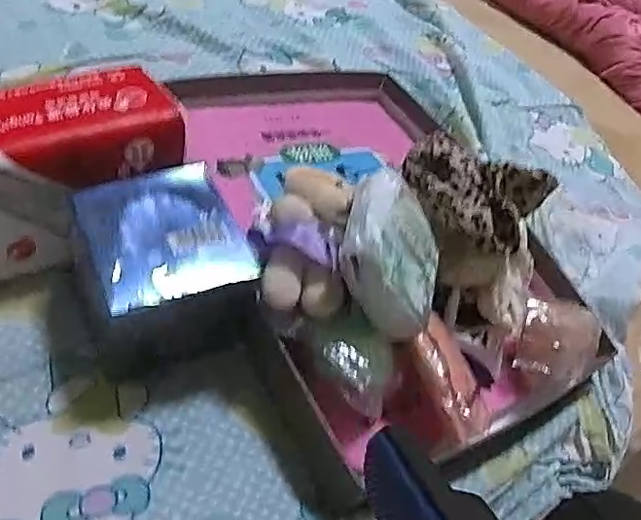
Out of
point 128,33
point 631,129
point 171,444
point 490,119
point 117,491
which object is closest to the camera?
point 117,491

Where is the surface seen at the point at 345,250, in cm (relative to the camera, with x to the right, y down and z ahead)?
(1.1, -0.4, 26.2)

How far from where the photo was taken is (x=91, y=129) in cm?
27.3

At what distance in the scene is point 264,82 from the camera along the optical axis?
45.3 centimetres

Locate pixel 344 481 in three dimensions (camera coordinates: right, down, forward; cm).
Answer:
(1.4, 9.9, 25.8)

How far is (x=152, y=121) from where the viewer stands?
0.952ft

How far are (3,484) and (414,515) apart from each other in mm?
210

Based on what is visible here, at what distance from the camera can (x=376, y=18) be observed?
0.673 meters

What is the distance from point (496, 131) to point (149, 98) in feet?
1.186

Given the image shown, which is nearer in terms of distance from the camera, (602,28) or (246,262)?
(246,262)

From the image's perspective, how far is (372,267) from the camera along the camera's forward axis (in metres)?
0.260

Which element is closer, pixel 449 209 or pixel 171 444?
pixel 171 444

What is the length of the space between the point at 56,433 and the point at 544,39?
2.765ft

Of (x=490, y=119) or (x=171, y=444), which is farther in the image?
(x=490, y=119)

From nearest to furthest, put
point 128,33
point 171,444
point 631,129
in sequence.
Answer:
point 171,444 → point 128,33 → point 631,129

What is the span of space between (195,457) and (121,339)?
0.067 meters

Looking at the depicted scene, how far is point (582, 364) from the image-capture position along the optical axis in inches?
13.73

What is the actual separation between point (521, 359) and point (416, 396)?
0.086m

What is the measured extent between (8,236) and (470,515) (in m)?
0.263

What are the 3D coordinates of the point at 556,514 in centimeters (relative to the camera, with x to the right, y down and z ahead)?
(15.6, 15.3, 33.1)

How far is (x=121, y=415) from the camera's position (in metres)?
0.275

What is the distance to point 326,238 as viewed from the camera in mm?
292

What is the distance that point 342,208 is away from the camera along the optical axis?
1.014 feet
